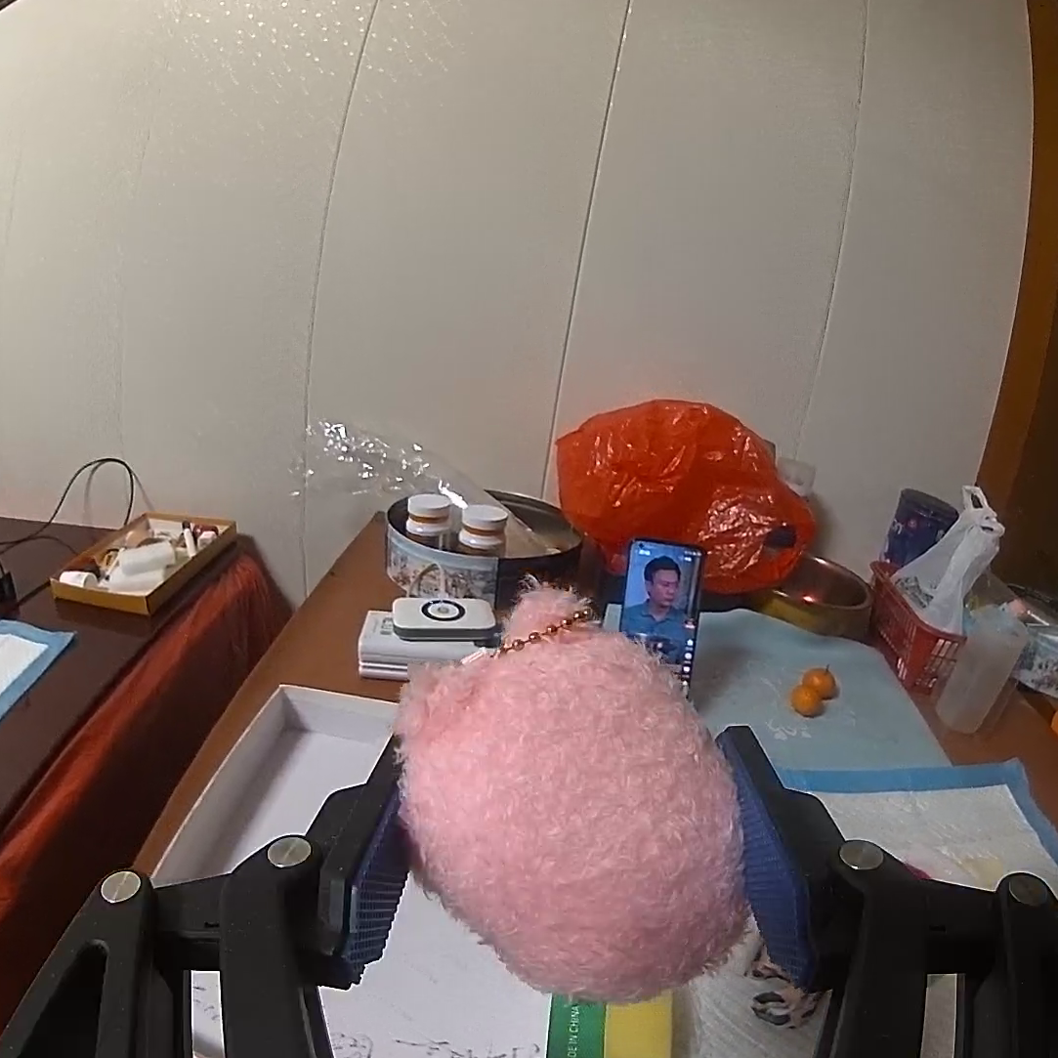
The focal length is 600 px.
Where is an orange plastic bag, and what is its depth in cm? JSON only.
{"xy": [678, 494], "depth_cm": 69.1}
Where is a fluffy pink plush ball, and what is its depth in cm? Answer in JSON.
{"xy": [571, 817], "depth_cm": 8.5}
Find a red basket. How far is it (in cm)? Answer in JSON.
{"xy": [917, 631], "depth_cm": 65.2}
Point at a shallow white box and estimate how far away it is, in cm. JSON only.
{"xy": [258, 787], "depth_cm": 39.1}
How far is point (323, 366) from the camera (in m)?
0.826
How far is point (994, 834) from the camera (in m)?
0.445
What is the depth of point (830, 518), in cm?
96.0
